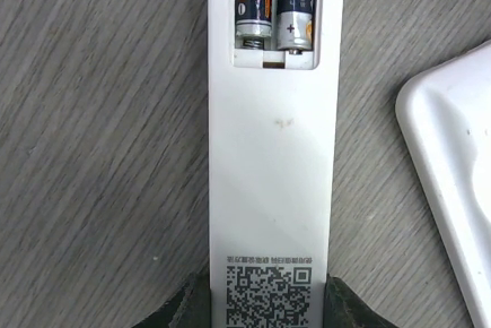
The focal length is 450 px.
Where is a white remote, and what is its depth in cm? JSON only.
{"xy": [273, 183], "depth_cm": 12.3}
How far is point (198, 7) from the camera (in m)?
0.130
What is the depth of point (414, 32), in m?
0.138
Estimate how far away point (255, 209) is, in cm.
12.4
